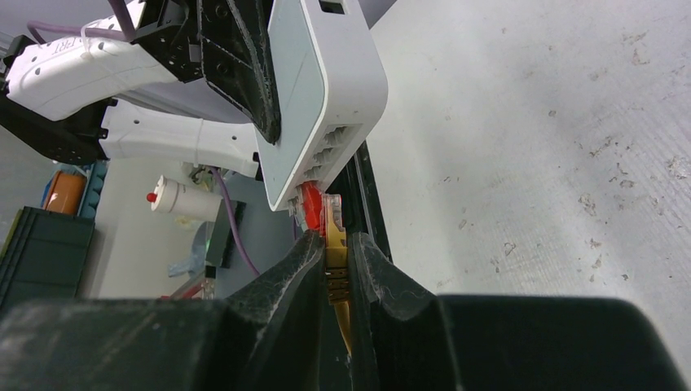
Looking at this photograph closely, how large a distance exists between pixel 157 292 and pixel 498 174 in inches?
93.18

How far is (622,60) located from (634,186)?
0.121 meters

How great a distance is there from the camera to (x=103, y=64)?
320mm

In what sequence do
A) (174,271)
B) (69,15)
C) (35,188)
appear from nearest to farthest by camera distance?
(69,15) → (174,271) → (35,188)

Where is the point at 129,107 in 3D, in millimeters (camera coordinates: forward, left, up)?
(444, 271, 111)

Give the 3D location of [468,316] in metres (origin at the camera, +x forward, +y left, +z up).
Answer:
(0.032, -0.011, -0.011)

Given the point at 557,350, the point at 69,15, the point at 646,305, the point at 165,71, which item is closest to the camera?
the point at 557,350

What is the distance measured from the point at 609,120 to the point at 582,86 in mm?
46

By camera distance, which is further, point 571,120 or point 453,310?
point 571,120

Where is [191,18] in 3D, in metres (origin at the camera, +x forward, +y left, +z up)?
(0.270, 0.116, 0.136)

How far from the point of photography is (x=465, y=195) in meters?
0.406

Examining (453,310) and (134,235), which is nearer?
(453,310)

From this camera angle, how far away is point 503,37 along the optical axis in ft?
1.387

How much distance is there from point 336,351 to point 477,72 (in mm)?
411

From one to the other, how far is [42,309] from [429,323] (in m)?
0.037

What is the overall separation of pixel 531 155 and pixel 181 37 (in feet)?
1.129

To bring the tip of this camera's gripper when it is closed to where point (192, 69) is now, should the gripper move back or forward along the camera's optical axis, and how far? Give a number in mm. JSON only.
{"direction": "forward", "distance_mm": 166}

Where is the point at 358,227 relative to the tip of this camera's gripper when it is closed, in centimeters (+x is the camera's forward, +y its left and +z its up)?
(37.8, -2.7, -3.0)

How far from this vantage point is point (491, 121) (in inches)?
15.98

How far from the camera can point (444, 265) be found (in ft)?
1.321

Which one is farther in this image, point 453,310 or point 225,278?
point 225,278

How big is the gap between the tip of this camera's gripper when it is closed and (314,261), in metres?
0.044

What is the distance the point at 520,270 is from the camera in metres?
0.338

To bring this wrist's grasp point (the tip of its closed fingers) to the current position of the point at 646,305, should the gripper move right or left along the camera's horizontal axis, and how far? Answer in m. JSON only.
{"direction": "right", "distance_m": 0.231}

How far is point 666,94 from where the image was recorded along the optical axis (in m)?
0.288

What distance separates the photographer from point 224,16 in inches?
7.19

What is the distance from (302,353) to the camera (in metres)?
0.072
